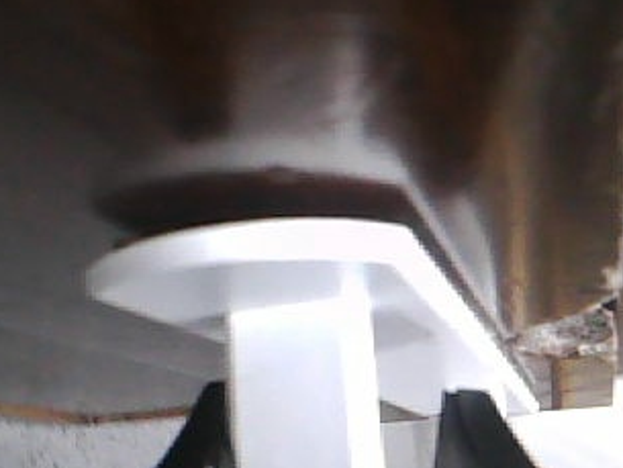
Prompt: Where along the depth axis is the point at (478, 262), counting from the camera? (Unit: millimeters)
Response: 120mm

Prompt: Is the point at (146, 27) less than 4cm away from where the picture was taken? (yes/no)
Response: no

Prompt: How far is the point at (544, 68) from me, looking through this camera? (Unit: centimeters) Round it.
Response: 8cm

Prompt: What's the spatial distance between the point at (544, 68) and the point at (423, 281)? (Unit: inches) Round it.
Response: 1in

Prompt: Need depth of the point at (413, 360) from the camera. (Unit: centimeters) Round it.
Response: 13cm

